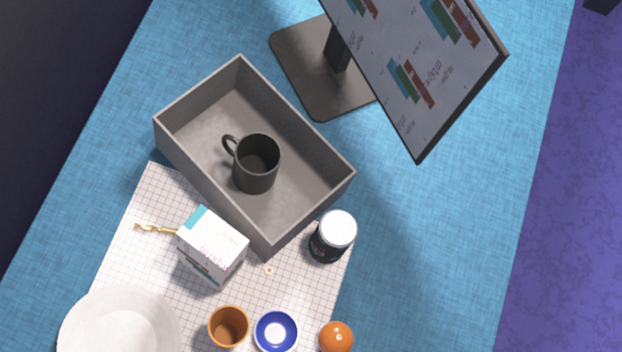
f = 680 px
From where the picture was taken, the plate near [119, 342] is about 1.109 meters away.
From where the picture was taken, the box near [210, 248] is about 1.026 meters away.
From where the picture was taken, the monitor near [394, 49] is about 1.085 meters away.
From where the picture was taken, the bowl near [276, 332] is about 1.158 meters away.
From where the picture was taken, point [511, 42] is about 1.466 meters away.
